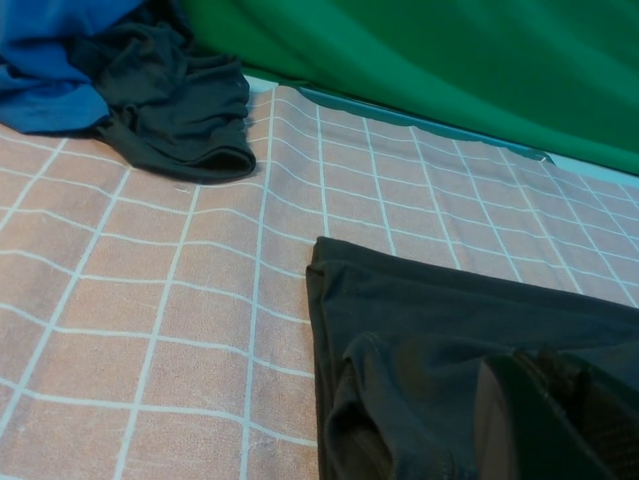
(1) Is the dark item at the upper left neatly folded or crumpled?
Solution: It is crumpled.
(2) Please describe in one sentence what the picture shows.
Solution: Dark pieces of fabric and a bright blue cloth lie on a pinkish-brown surface patterned with a pale grid, with a green cloth along the far side.
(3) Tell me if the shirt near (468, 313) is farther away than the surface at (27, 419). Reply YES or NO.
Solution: YES
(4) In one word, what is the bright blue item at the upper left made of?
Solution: Fabric
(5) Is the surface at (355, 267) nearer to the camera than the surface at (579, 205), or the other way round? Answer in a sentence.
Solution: Comparing the surface at (579, 205) and the surface at (355, 267), the smaller distance from the camera belongs to the surface at (355, 267).
